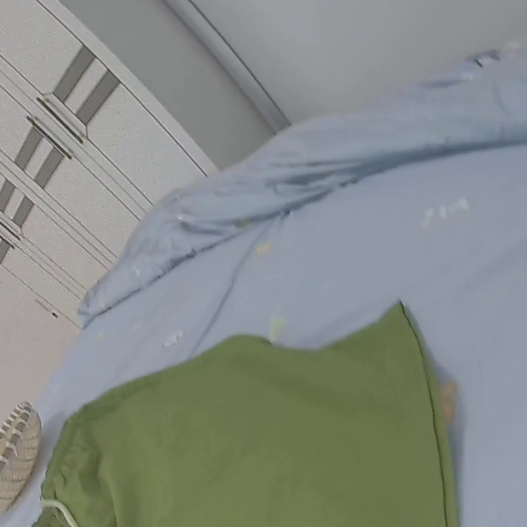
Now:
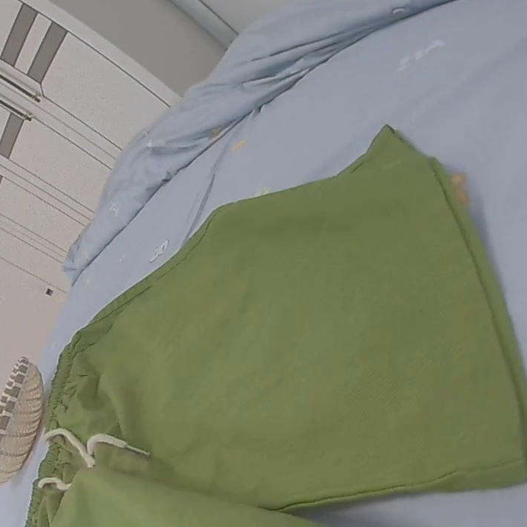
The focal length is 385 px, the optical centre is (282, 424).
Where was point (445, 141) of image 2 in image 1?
[446, 338]
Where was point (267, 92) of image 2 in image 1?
[298, 199]
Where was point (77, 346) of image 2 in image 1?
[82, 417]
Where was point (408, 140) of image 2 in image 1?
[414, 325]
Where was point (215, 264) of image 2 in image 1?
[224, 389]
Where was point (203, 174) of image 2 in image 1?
[225, 268]
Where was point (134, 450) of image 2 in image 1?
out of view
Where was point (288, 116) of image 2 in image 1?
[312, 236]
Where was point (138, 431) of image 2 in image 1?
out of view
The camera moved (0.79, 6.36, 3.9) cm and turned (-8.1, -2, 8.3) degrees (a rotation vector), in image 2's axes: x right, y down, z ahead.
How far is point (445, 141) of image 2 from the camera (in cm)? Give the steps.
Match in image 1: (446, 338)
Lens distortion: too large to triangulate
Estimated depth ≈ 19.1 cm
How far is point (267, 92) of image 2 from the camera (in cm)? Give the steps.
Match in image 1: (298, 199)
Lens distortion: too large to triangulate
Estimated depth ≈ 48.4 cm
